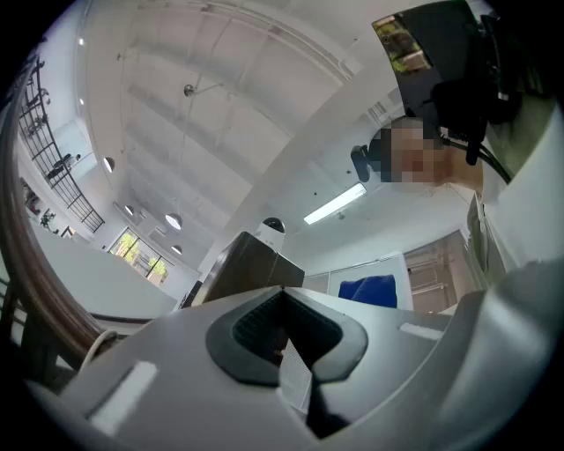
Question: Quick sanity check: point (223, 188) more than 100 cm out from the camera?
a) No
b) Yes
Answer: b

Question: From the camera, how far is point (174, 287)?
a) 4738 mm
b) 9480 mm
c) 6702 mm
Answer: a

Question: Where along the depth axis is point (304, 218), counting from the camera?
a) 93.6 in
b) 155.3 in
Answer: a

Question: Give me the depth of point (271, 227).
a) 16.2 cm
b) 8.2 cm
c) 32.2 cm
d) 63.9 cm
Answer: c

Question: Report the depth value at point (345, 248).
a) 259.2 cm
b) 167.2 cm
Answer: a

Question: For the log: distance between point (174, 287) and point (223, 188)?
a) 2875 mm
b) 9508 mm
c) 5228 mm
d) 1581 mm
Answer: c

